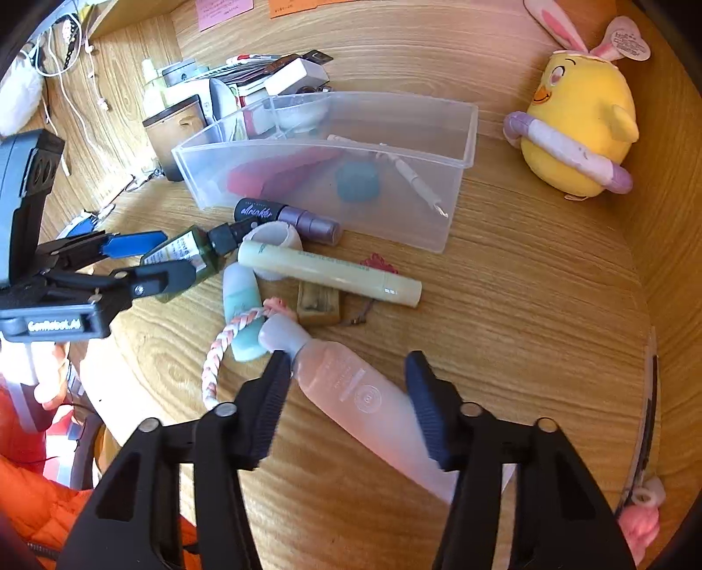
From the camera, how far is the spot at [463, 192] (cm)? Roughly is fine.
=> 23 cm
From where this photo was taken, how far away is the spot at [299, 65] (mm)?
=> 278 mm
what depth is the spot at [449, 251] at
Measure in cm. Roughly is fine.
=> 18 cm
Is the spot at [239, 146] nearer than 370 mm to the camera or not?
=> yes
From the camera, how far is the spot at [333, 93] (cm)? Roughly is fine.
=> 25 cm
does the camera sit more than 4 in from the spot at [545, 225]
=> yes
